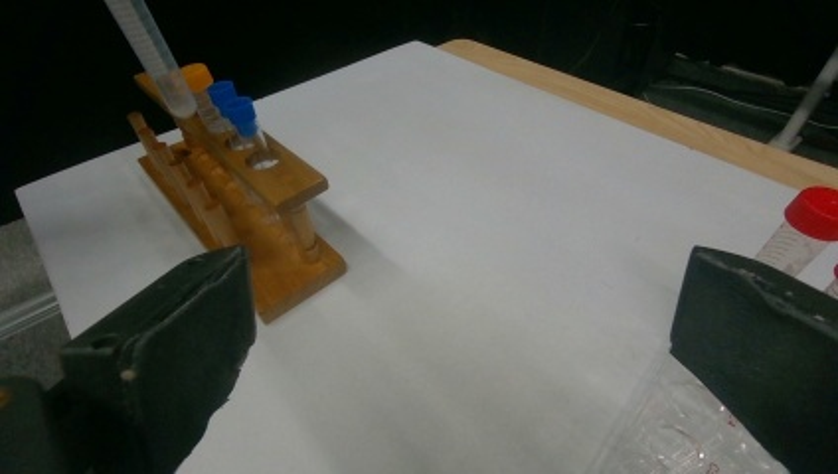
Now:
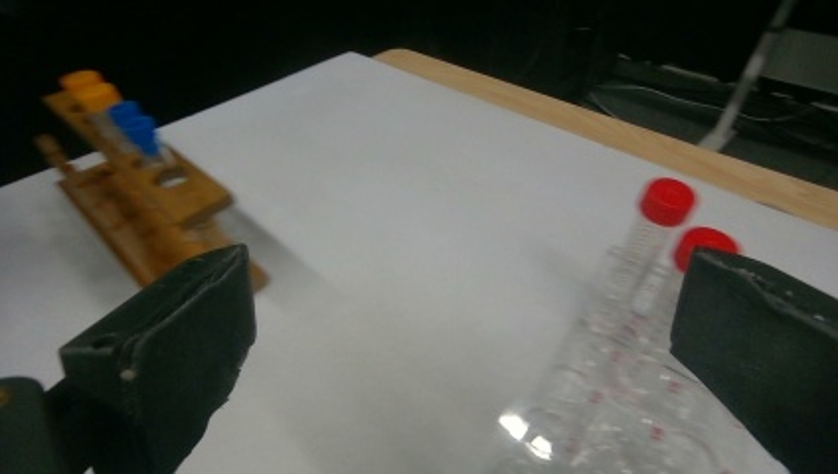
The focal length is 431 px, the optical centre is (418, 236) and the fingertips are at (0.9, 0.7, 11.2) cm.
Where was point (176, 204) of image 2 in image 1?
[271, 186]
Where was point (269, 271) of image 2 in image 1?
[347, 259]
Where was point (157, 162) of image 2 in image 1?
[250, 143]
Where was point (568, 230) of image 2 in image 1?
[655, 235]
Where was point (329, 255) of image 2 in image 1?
[406, 247]
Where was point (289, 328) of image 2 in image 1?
[369, 319]
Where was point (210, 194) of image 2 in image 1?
[305, 178]
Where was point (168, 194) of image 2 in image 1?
[262, 176]
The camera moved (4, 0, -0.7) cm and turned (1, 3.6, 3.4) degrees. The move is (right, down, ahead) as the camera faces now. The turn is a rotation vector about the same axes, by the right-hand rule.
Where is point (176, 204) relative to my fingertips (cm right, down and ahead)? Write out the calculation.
Match in image 1: (271, 186)
Lens distortion: small
Without the rotation = (271, 186) rotated by (-1, -3.6, -3.4) degrees = (238, 202)
Parallax in x = 238 - 176 = 62 px
Pixels from centre = 238 - 418 = -180 px
Depth = (focal length * move right - pixels from centre * move ahead) / parallax = (431 * 4 - (-180) * (-0.7)) / 62 = (1724 - 126) / 62 = 1598 / 62 = 25.8 cm
Right of the camera = (x - centre x) * depth / focal length = (176 - 418) * 25.8 / 431 = -14.5 cm
Down from the camera = (y - centre y) * depth / focal length = (204 - 236) * 25.8 / 431 = -1.9 cm
From the fingertips = (right, down, depth) - fingertips = (-14.5, -1.9, 25.8) - (0.9, 0.7, 11.2) = (-15.4, -2.6, 14.6) cm
Between the fingers? no
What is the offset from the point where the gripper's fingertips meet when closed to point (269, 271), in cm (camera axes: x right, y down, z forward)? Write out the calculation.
Match in image 1: (347, 259)
Lens distortion: small
Without the rotation = (347, 259) rotated by (-1, -3.6, -3.4) degrees = (321, 272)
Parallax in x = 321 - 269 = 52 px
Pixels from centre = 321 - 418 = -97 px
Depth = (focal length * move right - pixels from centre * move ahead) / parallax = (431 * 4 - (-97) * (-0.7)) / 52 = (1724 - 67.9) / 52 = 1656.1 / 52 = 31.8 cm
Right of the camera = (x - centre x) * depth / focal length = (269 - 418) * 31.8 / 431 = -11.0 cm
Down from the camera = (y - centre y) * depth / focal length = (271 - 236) * 31.8 / 431 = 2.6 cm
From the fingertips = (right, down, depth) - fingertips = (-11.0, 2.6, 31.8) - (0.9, 0.7, 11.2) = (-11.9, 1.9, 20.6) cm
Between the fingers? no
